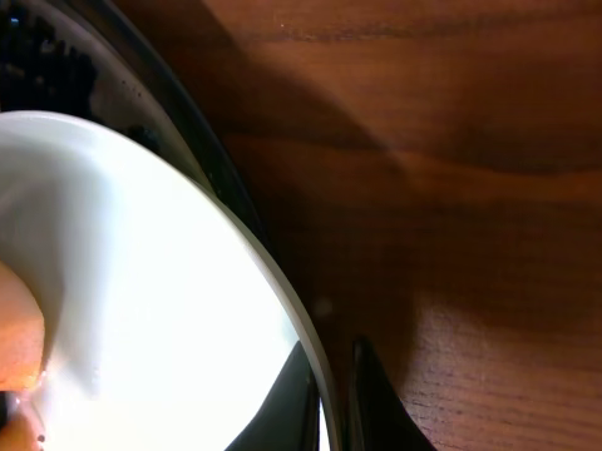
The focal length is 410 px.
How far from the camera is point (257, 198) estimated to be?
0.12 meters

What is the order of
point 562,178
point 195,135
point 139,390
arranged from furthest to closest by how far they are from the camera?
point 139,390 > point 195,135 > point 562,178

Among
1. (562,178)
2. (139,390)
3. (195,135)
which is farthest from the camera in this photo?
(139,390)

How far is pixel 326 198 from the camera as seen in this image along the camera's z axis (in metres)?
0.12

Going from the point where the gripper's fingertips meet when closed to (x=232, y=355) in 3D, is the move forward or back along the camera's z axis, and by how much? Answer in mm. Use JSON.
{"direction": "forward", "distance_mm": 31}

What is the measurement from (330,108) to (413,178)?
0.099 feet

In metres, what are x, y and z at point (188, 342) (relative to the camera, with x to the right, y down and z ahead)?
(-0.035, 0.037, 0.131)

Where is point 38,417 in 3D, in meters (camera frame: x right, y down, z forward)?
(-0.097, 0.071, 0.157)

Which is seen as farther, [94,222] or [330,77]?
[94,222]

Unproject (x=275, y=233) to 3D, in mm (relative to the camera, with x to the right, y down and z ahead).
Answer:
(-7, 2, 124)

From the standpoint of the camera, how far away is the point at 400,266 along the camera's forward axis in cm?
11.4

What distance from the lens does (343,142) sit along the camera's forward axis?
11.4 centimetres

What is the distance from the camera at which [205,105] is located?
12.5 cm

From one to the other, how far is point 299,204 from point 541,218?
66mm

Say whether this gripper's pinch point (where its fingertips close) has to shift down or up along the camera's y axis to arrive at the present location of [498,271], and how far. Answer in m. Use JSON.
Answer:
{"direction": "up", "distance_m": 0.022}

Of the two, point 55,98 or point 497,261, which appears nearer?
point 497,261

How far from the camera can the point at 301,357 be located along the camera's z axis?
82 millimetres

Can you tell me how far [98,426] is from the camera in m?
0.15

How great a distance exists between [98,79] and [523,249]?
0.14 m

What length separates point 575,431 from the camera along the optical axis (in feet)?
0.34

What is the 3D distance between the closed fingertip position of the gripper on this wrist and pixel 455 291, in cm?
4.3

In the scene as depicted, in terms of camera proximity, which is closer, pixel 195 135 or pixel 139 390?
pixel 195 135

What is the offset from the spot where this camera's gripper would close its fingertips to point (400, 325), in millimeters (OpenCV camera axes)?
(22, -6, 21)

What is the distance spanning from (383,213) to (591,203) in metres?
0.05

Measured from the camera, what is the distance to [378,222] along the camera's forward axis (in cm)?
11.4

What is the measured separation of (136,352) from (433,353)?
9.6 centimetres

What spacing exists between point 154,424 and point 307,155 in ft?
0.34
